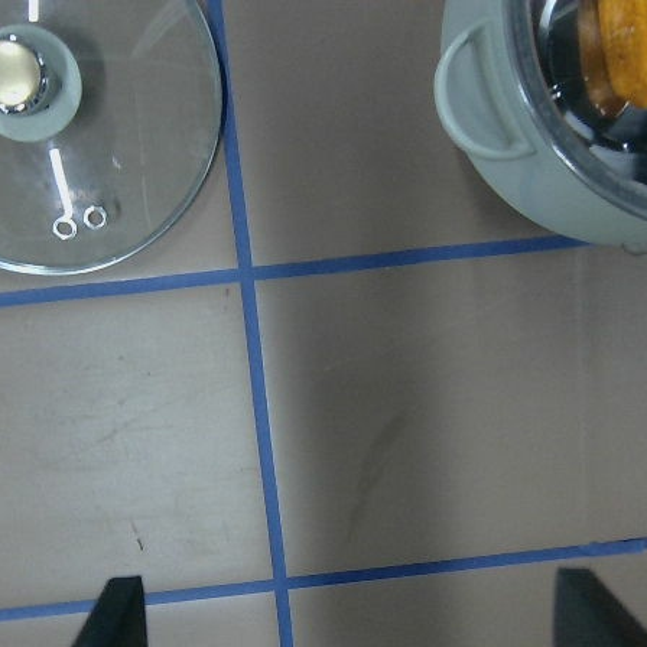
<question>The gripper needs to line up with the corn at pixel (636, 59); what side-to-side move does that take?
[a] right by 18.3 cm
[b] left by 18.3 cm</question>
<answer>[a]</answer>
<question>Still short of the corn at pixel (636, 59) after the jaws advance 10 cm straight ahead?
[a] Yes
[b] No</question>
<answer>[a]</answer>
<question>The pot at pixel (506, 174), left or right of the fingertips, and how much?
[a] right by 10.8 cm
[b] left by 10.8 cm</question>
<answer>[a]</answer>
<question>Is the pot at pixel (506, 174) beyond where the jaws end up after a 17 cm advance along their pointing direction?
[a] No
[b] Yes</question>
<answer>[b]</answer>
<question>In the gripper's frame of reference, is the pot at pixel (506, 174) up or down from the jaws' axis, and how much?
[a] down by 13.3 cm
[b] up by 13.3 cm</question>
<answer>[b]</answer>
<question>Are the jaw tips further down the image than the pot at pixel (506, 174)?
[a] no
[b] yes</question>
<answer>[b]</answer>
